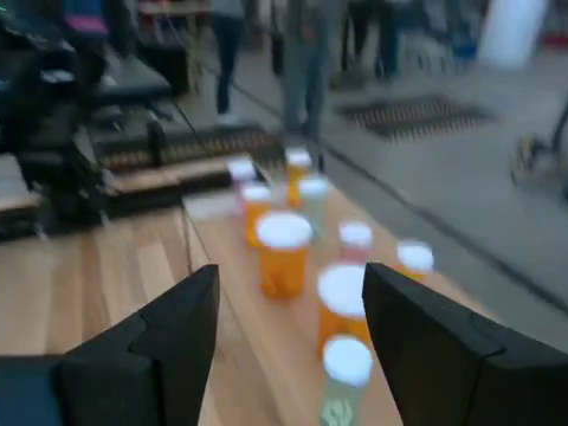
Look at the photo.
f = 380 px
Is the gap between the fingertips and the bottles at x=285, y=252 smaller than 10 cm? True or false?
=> False.
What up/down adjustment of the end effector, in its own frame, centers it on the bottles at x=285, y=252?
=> 7.9 cm down.
